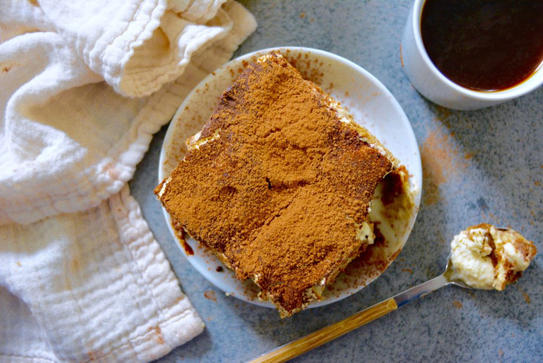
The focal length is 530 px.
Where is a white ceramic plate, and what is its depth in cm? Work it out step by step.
Position in the image: (362, 112)
Edge pixels: (169, 129), (421, 181)
Size in the image = √((421 − 169)² + (181 − 129)²) = 257 px
True size ≈ 15.4 cm
Distance from the camera = focal length × true size / size in the image = 530 × 15.4 / 257 = 31.8 cm
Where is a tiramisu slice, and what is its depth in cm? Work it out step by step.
Position in the image: (278, 183)
Edge pixels: (261, 57), (296, 311)
Size in the image = √((296 − 261)² + (311 − 57)²) = 256 px
True size ≈ 13.6 cm
Distance from the camera = focal length × true size / size in the image = 530 × 13.6 / 256 = 28.2 cm
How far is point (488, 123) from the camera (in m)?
0.34
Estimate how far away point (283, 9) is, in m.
0.34
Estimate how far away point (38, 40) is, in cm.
31.5
